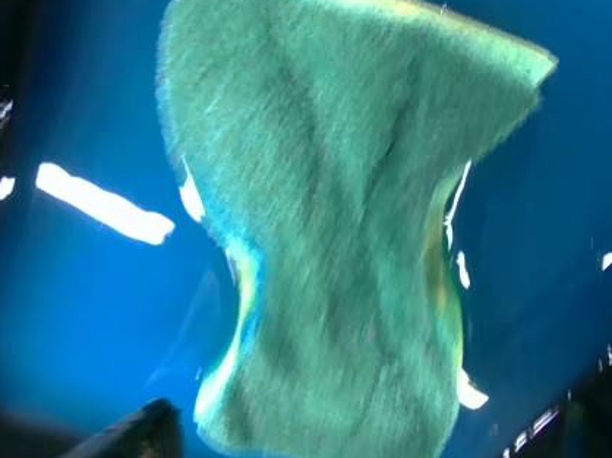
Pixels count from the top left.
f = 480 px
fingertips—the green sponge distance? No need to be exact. Something like 0.06 metres.
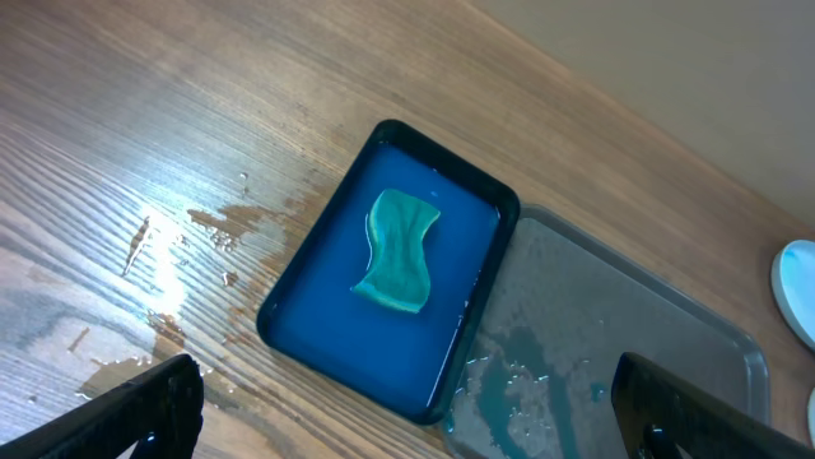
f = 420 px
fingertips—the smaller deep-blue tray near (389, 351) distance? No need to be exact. Something like 0.31 metres.
